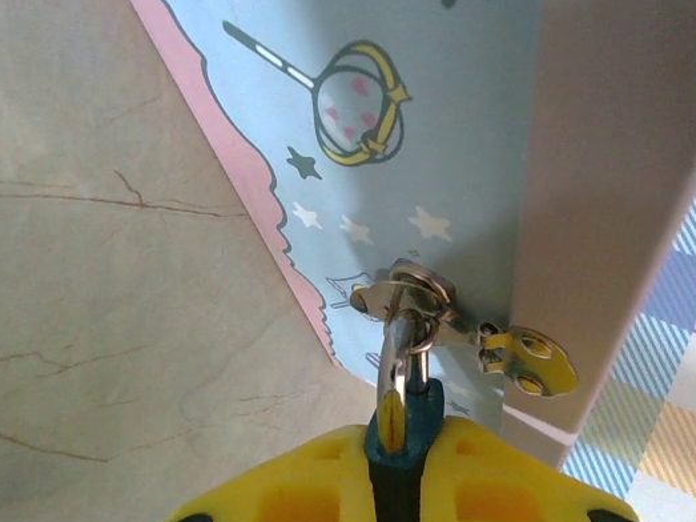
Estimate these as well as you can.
How far is the padlock at (x=419, y=421) from my fingertips in centimetres?
approximately 1.4 cm

Tell me the horizontal and vertical moves to align the end effector with the tin at (x=413, y=135). I need it in centimetres.
0.2 cm to the right; 5.8 cm up

